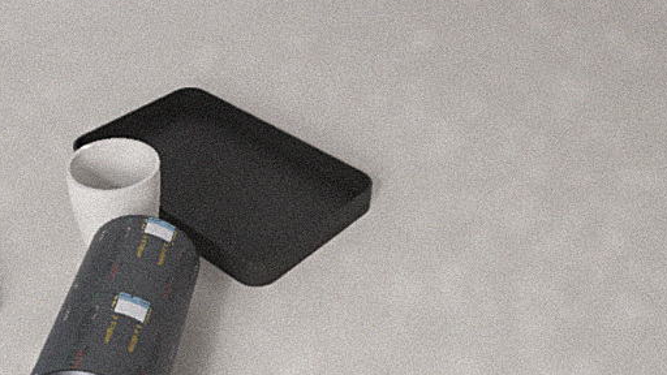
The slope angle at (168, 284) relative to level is 49°.
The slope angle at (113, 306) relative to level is 7°.
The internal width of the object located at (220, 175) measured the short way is 124 mm.
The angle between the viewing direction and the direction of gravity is 53°.
